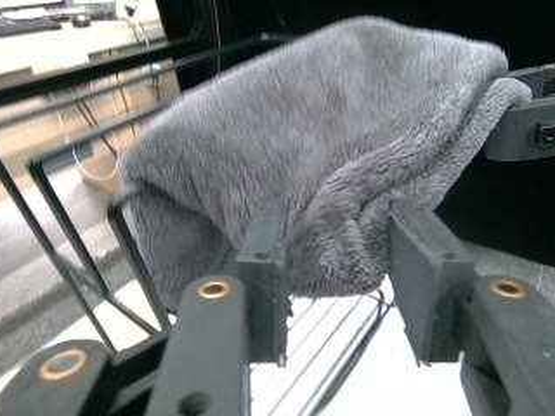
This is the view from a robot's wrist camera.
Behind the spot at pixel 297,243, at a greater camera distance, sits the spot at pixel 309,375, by 21.5 centimeters.
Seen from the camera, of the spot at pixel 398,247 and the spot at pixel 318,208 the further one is the spot at pixel 318,208.
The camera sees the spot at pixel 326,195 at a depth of 12.3 centimeters.
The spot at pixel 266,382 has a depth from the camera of 33.8 centimeters.
